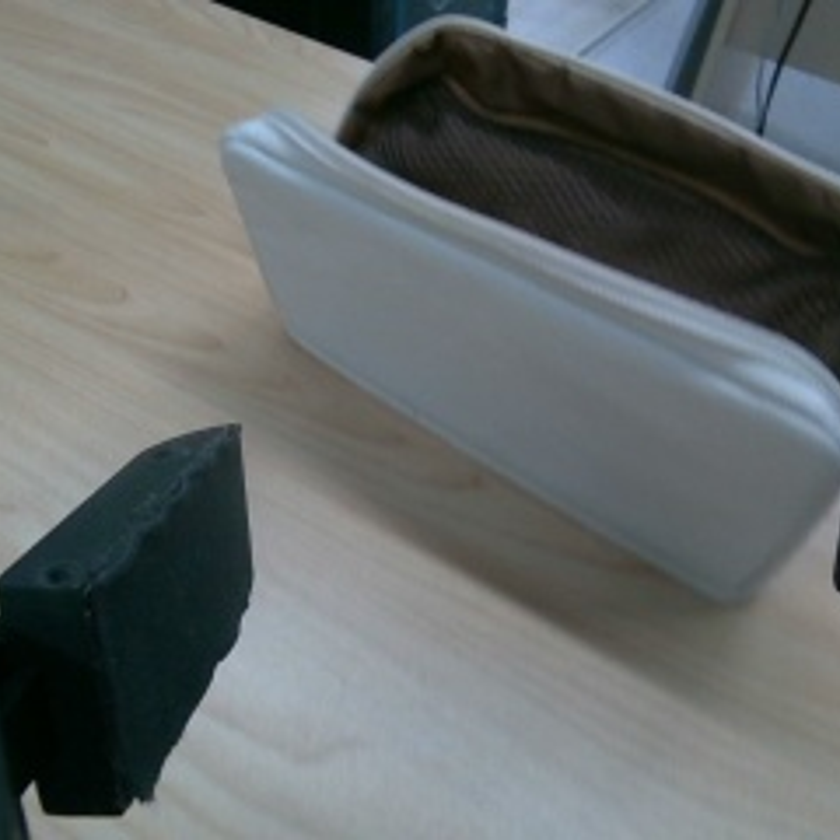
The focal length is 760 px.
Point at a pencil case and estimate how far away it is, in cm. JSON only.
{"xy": [568, 267], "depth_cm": 18.3}
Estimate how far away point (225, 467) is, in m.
0.09
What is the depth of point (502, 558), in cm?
25.0
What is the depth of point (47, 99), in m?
0.41
